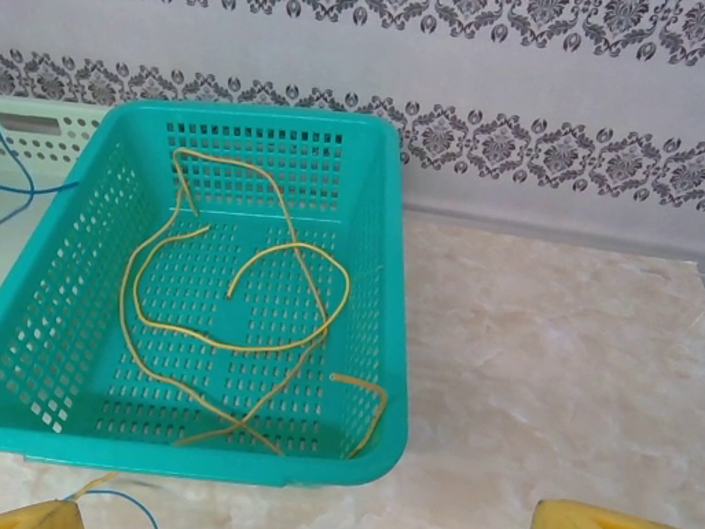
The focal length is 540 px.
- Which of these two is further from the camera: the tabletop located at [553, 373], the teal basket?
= tabletop
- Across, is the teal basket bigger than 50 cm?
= No
